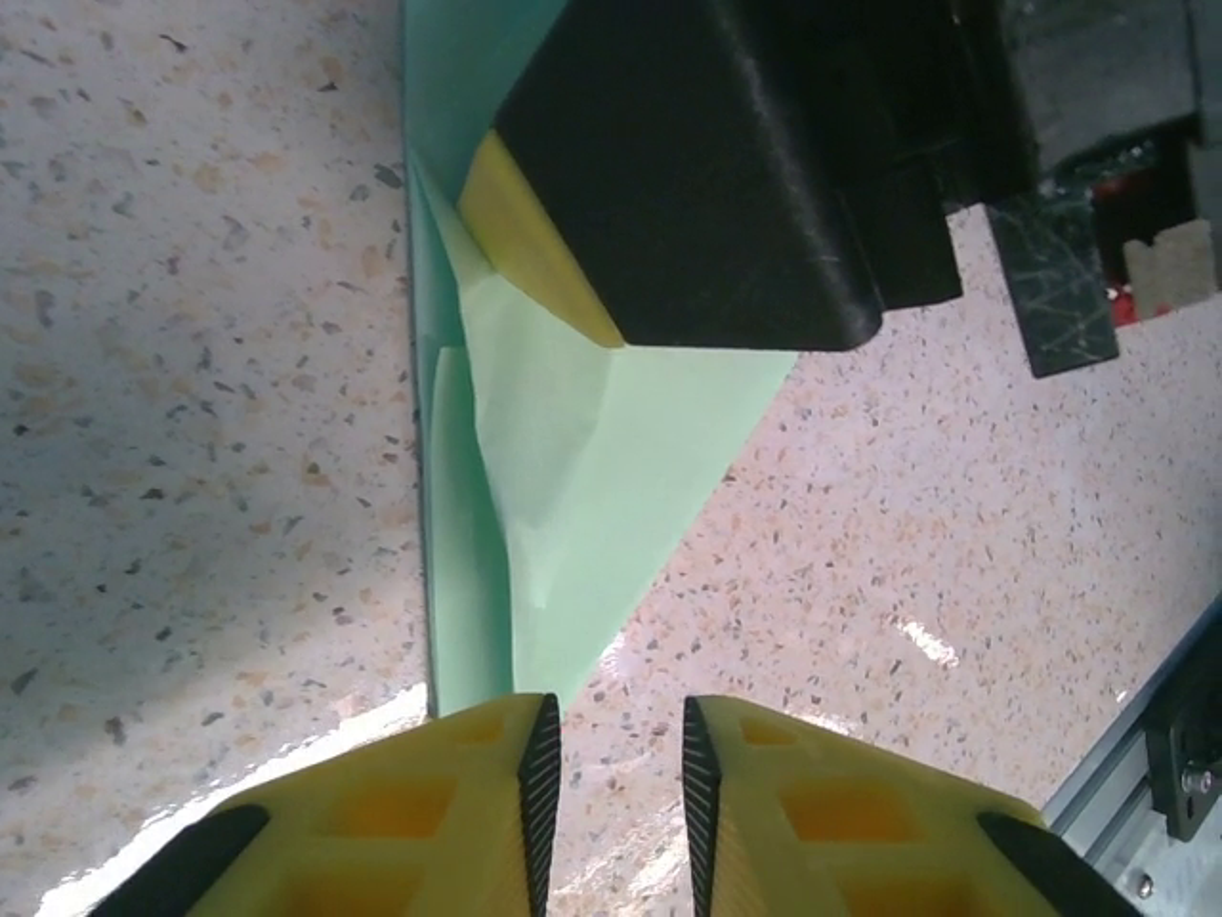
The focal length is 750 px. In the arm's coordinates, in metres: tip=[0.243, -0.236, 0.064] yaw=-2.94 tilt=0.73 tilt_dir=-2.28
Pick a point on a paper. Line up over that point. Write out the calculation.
Paper: at (600, 447)
Going straight down, the gripper lands at: (451, 627)
Gap right in the image ~ 0.032 m
Gap up in the image ~ 0.033 m
Image right, in the arm's axes = (cos(yaw), sin(yaw)) = (cos(-2.94), sin(-2.94)) = (-0.980, -0.200)
Image up, in the arm's axes = (-sin(yaw), cos(yaw)) = (0.200, -0.980)
Move = gap right * image right + gap up * image up = 0.032 * (-0.980, -0.200) + 0.033 * (0.200, -0.980) = (-0.025, -0.039) m
Goal = tip + move = (0.243, -0.236) + (-0.025, -0.039) = (0.218, -0.275) m
Length of the move = sqrt((-0.025)**2 + (-0.039)**2) = 0.046 m
Already lined up (within 0.02 m)? 0.046 >= 0.02, so no
